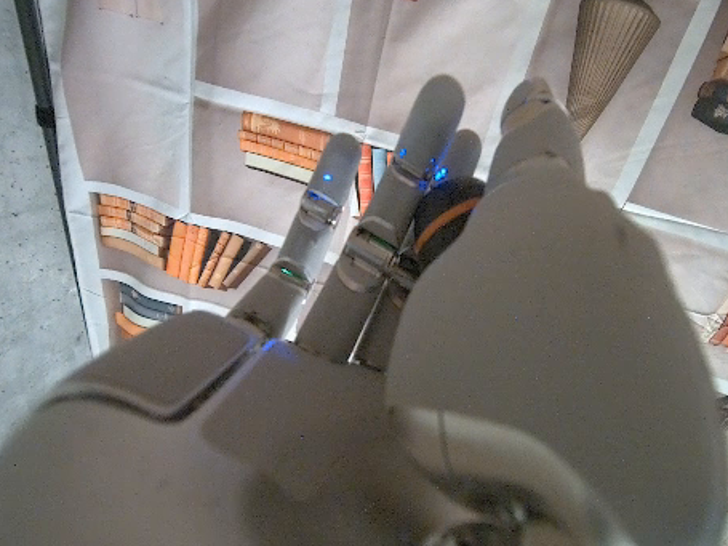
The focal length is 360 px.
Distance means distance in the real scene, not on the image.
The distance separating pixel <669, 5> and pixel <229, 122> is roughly 482 mm.
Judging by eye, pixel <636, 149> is 364 mm from the camera.
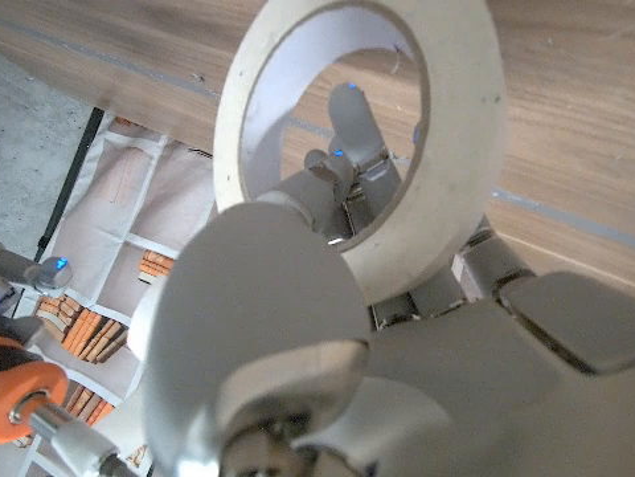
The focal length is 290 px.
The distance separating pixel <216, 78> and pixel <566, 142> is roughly 316 mm.
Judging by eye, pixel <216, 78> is 324 mm from the camera.
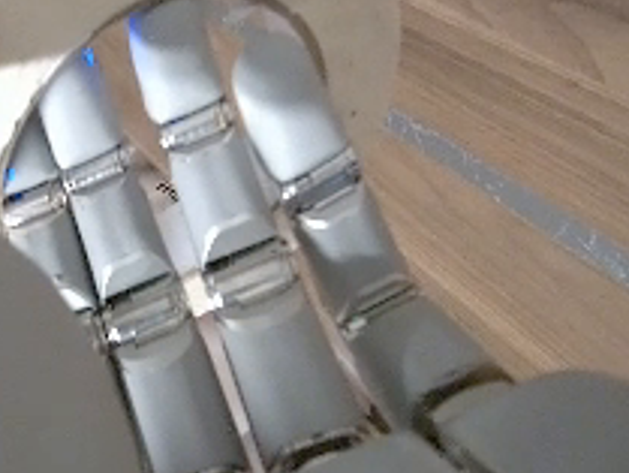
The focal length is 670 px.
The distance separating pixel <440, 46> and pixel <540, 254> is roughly 120 mm.
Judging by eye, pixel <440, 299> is 530 mm from the camera.
